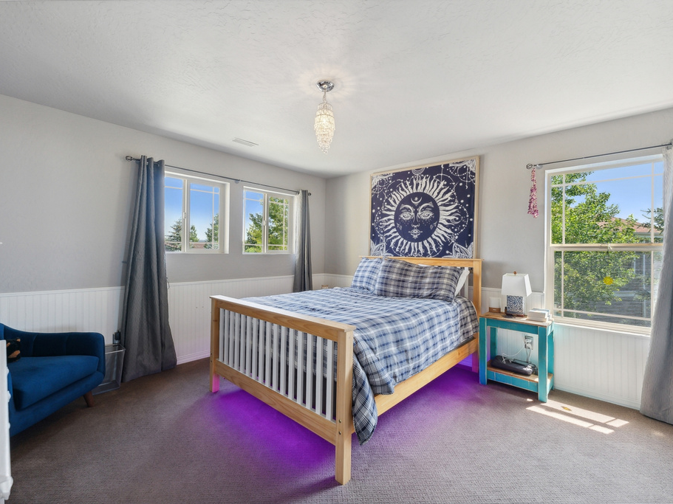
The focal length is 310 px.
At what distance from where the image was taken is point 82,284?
9.32 feet

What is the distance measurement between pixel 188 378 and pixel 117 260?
4.21ft

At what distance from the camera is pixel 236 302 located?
8.20 ft

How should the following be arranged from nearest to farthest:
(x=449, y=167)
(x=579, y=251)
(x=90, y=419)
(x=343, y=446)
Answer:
(x=343, y=446) < (x=90, y=419) < (x=579, y=251) < (x=449, y=167)

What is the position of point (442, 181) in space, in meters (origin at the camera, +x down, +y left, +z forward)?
(-0.81, -1.22, 3.53)

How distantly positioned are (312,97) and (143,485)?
255 cm

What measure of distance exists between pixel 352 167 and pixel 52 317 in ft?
11.2

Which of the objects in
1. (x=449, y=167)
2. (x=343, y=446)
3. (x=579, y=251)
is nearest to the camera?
(x=343, y=446)

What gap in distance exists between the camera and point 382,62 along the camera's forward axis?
1853mm

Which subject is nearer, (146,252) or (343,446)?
(343,446)

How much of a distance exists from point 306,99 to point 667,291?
2966 millimetres

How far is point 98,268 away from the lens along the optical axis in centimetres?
291

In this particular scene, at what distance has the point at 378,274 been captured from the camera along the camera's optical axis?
3.43m

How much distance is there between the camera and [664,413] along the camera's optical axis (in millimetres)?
2141

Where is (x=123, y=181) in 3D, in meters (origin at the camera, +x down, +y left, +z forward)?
(-0.66, 1.98, 3.02)

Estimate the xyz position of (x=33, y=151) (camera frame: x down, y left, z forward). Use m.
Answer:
(-0.79, 2.38, 2.59)

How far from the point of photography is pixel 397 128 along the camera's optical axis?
285cm

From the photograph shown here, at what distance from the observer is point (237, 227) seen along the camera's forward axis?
3860 mm

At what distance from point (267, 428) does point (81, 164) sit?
269cm

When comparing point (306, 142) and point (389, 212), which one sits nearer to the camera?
point (306, 142)

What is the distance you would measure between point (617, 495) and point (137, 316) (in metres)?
3.60

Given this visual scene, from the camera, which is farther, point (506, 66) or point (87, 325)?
point (87, 325)

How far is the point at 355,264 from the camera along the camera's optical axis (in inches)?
176
